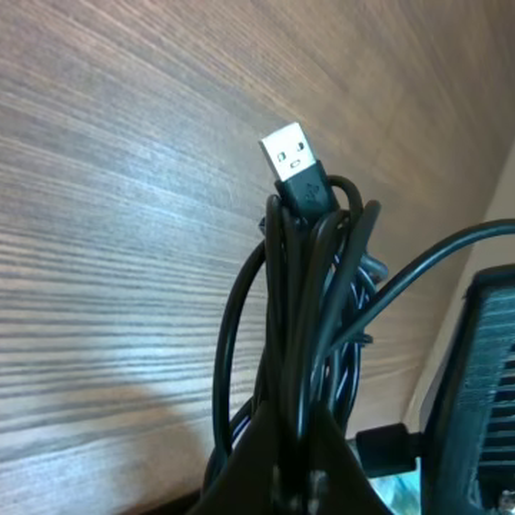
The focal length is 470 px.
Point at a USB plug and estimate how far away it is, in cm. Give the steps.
Location: (303, 185)
Edges: (277, 184), (320, 165)
Span in pixels = √((320 - 277)² + (184 - 165)²) = 47 px
Actual span ≈ 1.2 cm
Depth = focal length × actual span / span in pixels = 470 × 1.2 / 47 = 12.0 cm
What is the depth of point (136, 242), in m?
0.29
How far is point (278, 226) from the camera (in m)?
0.12
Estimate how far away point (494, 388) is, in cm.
11.5
